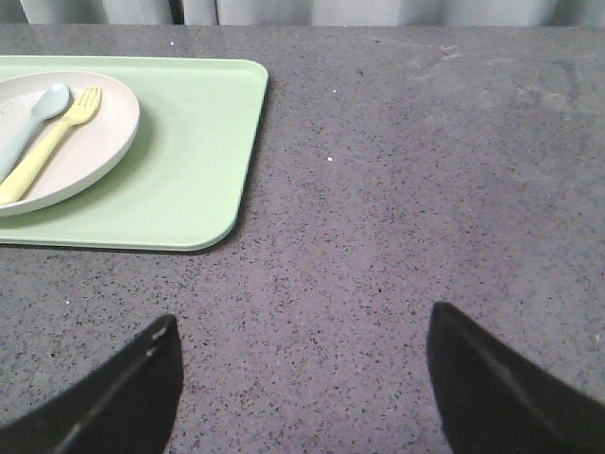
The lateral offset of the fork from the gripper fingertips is 22 centimetres to the left.
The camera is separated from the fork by 47 centimetres.
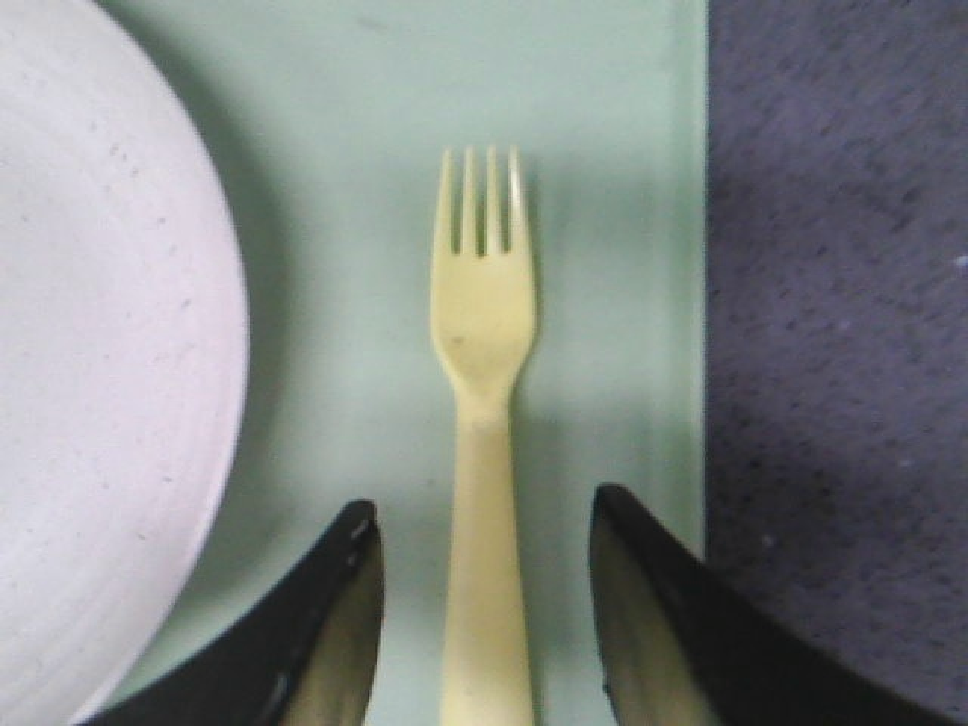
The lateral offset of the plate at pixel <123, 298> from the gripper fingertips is 9 centimetres to the left.
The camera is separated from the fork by 18 centimetres.
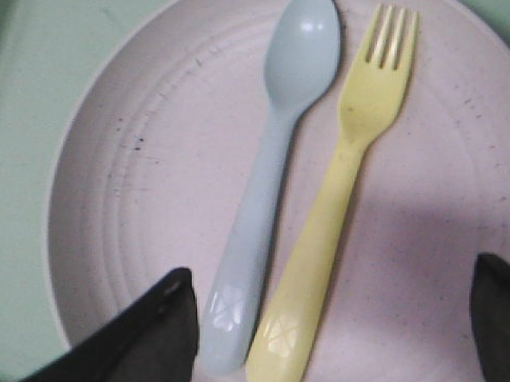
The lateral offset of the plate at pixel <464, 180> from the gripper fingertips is 5 centimetres to the right.
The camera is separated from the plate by 21 centimetres.
